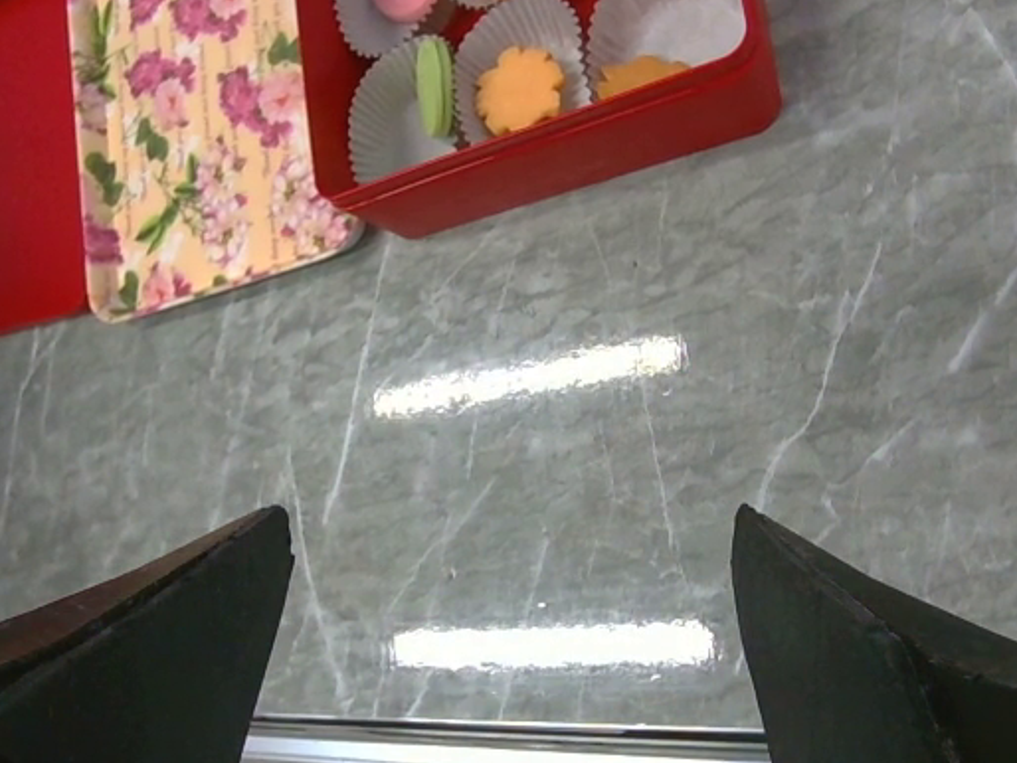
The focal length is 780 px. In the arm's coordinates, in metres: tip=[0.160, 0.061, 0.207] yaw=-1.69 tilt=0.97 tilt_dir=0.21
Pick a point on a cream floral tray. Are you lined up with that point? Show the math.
Cream floral tray: pixel (204, 204)
Spot straight below the gripper: (733, 483)
Gap right in the picture ≈ -0.309 m
Gap up in the picture ≈ 0.160 m
Picture right, in the arm's axes = (cos(yaw), sin(yaw)) = (cos(-1.69), sin(-1.69)) = (-0.119, -0.993)
Picture up, in the arm's axes = (-sin(yaw), cos(yaw)) = (0.993, -0.119)
Move = gap right · picture right + gap up · picture up = -0.309 · (-0.119, -0.993) + 0.160 · (0.993, -0.119) = (0.196, 0.288) m
Goal = tip + move = (0.160, 0.061) + (0.196, 0.288) = (0.356, 0.349) m
Length of the move = √(0.196² + 0.288²) = 0.348 m
Lined up (within 0.02 m)? 0.348 ≥ 0.02, so no
